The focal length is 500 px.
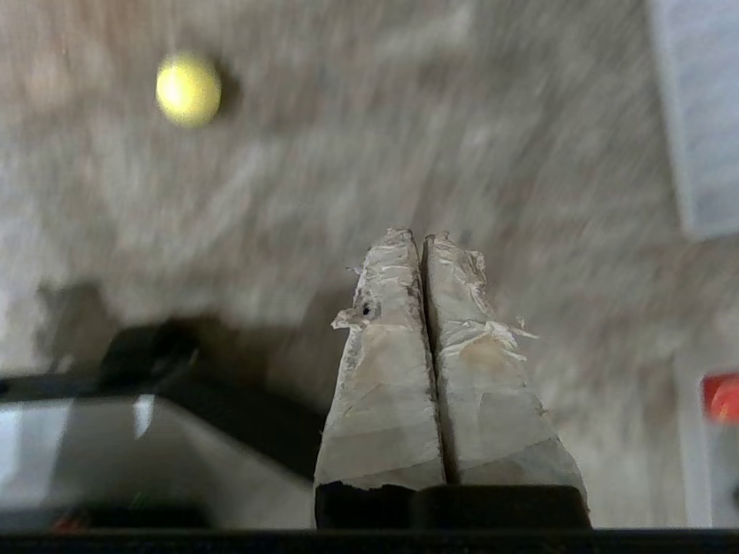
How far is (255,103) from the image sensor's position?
0.573 m

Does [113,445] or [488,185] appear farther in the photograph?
[488,185]

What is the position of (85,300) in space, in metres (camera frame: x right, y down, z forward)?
(-0.376, 0.031, 0.657)

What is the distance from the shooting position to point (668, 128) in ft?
1.721

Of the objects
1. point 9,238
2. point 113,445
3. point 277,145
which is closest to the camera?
point 113,445

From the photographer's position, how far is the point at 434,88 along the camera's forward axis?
0.545 meters

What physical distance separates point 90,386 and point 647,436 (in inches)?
24.22

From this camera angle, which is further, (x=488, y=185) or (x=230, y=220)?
(x=230, y=220)

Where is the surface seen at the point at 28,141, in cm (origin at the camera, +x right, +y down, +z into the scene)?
(-42.3, -16.8, 61.6)

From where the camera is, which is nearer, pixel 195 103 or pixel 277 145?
pixel 195 103

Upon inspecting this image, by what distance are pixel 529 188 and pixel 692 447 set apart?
38.0cm

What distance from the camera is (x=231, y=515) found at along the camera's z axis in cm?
39.5

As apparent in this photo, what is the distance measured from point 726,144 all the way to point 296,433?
1.764ft

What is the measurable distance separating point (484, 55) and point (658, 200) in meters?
0.250

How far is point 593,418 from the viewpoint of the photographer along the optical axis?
23.88 inches

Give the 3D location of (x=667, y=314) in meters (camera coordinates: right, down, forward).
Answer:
(0.346, 0.044, 0.568)

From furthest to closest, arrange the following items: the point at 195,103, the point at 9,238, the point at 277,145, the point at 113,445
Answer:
1. the point at 9,238
2. the point at 277,145
3. the point at 195,103
4. the point at 113,445

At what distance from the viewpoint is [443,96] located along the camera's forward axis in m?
0.546

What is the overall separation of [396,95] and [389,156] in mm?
67

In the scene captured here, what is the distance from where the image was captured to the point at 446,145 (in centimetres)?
55.7

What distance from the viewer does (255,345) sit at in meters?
0.640

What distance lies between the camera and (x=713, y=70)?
19.97 inches

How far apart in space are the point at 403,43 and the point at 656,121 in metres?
0.285
